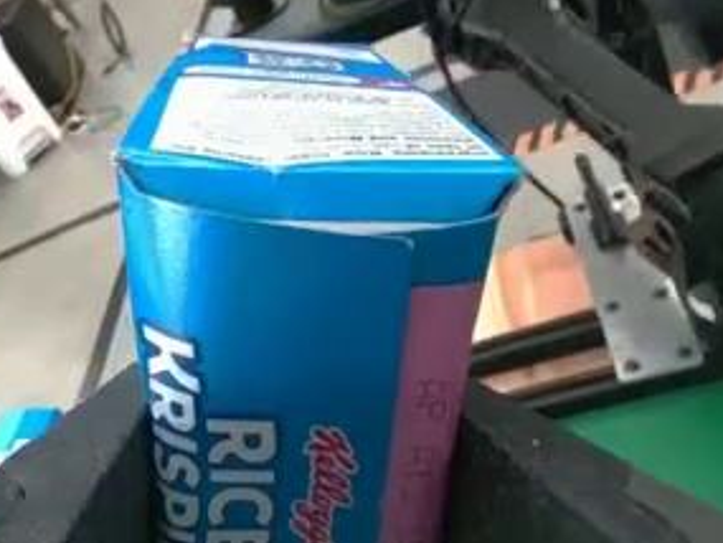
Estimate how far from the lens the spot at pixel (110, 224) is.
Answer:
2928 millimetres
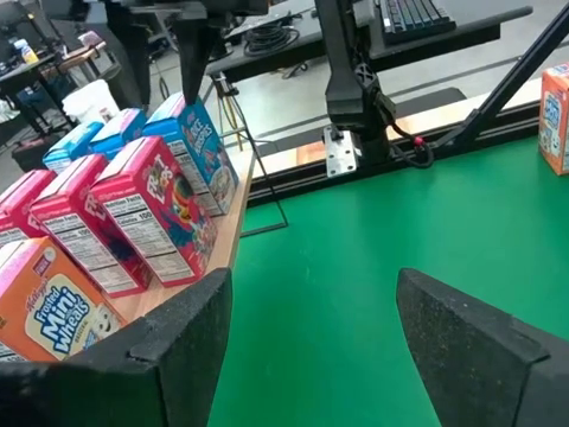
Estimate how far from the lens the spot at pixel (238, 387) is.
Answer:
426 millimetres
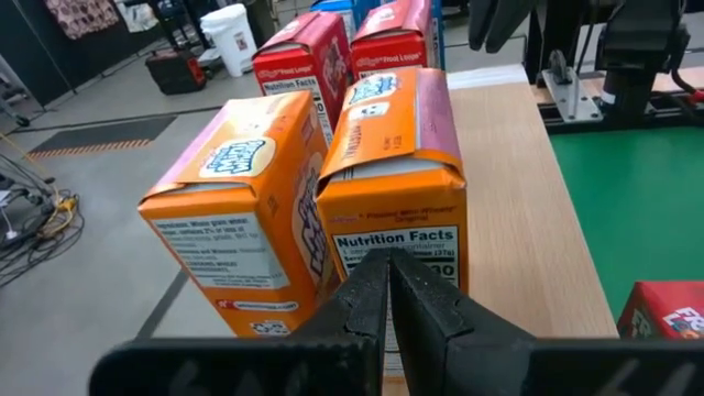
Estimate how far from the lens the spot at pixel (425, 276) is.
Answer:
84 millimetres
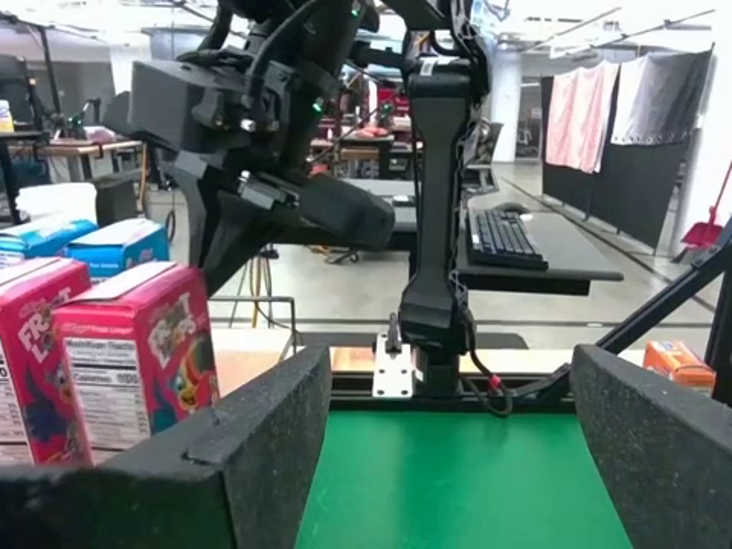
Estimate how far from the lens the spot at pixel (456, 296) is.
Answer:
581 millimetres
